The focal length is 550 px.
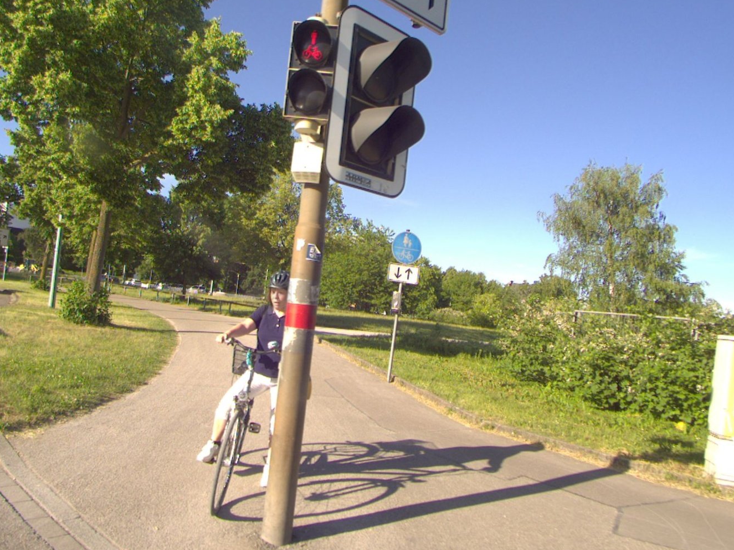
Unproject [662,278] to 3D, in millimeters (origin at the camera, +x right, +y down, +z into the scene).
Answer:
(16955, 264, 32910)

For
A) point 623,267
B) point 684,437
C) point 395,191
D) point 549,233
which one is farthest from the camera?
point 549,233

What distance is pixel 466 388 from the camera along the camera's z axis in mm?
10559

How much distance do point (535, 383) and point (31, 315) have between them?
1361cm

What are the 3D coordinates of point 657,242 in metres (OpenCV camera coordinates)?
(16.49, -1.75, 32.64)

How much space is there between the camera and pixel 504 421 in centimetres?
773

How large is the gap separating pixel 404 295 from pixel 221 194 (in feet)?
146

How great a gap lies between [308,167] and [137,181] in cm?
1090

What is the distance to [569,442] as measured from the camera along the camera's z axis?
6727 mm

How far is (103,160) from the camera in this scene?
11456 mm

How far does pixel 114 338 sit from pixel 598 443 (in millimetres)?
10295

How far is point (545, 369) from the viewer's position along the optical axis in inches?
504

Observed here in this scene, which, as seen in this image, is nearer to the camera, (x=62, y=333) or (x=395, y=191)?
(x=395, y=191)

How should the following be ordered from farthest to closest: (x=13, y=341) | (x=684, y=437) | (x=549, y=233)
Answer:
(x=549, y=233), (x=13, y=341), (x=684, y=437)

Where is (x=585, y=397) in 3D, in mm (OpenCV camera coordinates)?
(4099, 2231, 10500)

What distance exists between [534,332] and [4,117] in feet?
41.7

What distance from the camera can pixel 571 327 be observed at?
1355 centimetres

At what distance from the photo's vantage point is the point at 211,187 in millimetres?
15233

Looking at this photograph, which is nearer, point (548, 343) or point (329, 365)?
point (329, 365)

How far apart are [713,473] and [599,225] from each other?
102ft

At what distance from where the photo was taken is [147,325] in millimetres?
16109

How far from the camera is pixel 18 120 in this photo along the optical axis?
10894 mm

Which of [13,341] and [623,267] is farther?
[623,267]
